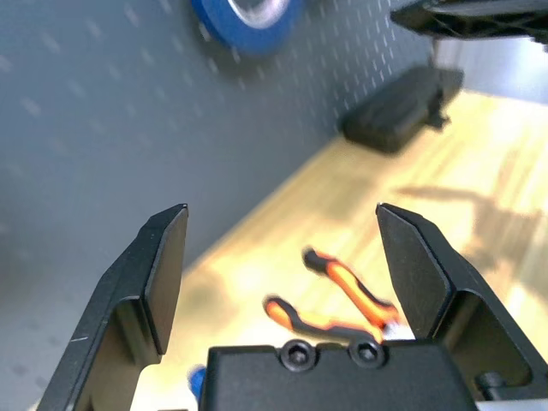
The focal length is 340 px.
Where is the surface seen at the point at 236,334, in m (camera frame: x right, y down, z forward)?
(-0.030, 0.105, 0.277)

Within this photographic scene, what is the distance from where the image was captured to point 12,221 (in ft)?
0.615

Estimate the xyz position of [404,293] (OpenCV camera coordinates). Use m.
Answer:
(0.042, 0.028, 0.107)

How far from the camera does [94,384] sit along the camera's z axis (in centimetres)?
6.7

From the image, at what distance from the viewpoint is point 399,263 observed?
11.1cm

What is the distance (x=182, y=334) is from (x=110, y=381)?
0.224 meters

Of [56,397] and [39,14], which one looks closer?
[56,397]

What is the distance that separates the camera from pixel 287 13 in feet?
1.002

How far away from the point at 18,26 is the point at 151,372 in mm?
240

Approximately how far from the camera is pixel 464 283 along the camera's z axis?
0.265 ft

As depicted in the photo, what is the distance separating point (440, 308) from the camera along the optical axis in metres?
0.085

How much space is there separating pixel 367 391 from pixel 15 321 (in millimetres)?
239

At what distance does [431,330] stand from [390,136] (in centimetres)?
38.4

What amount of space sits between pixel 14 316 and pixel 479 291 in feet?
0.823

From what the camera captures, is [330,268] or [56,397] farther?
[330,268]

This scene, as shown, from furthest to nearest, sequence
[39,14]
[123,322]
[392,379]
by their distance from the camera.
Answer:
[39,14], [123,322], [392,379]

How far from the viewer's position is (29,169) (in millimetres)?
185

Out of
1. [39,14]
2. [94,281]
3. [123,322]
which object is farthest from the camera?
[94,281]

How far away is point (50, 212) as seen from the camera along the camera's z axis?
0.202m

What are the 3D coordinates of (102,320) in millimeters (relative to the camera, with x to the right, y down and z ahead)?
(-38, 25, 75)

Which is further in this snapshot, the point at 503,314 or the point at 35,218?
the point at 35,218

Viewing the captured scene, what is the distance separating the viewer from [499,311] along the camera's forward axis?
0.074 meters
